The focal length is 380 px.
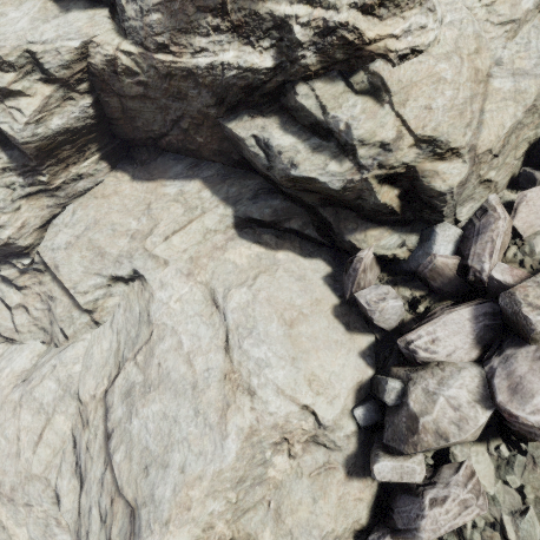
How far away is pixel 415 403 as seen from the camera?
13.4ft

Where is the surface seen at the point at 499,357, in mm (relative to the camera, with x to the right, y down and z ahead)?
(2485, 931, 4098)

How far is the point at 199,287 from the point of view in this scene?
6.18 m

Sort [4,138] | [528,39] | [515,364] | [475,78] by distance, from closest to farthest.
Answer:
[515,364]
[475,78]
[528,39]
[4,138]

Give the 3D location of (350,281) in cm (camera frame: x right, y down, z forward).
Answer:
(116, 14, 537)

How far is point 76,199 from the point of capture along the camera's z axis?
701 cm

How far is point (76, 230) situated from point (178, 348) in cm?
313

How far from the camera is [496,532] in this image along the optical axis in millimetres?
3996

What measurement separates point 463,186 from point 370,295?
1791 millimetres

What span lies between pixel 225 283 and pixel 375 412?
278cm

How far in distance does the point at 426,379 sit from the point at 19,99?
6.46 meters

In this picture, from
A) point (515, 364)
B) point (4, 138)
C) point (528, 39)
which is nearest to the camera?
point (515, 364)

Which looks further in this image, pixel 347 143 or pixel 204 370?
pixel 204 370

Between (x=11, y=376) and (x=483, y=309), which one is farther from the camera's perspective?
(x=11, y=376)

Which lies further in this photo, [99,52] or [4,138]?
[4,138]

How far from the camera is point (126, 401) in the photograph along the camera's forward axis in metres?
5.77

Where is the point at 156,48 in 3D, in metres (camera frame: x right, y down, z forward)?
(-1.43, -2.80, 4.57)

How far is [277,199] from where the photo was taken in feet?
20.5

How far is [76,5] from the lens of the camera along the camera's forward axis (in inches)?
194

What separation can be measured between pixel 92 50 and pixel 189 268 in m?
3.41

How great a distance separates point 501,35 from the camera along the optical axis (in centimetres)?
444

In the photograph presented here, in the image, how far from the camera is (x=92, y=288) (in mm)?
6902

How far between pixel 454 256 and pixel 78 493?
21.9 feet
